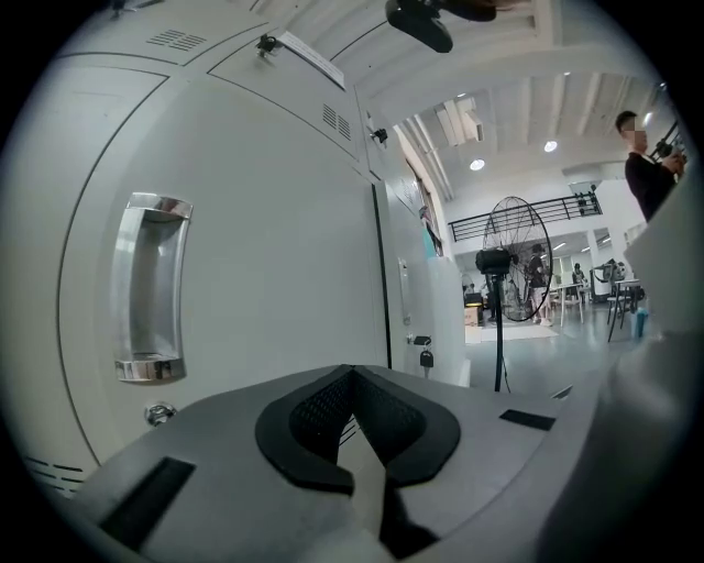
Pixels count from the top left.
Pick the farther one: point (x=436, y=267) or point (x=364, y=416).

point (x=436, y=267)

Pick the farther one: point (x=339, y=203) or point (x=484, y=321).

point (x=484, y=321)

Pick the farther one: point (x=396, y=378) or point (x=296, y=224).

point (x=296, y=224)

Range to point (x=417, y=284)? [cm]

35.5

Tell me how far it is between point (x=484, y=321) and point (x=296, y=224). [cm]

472.2

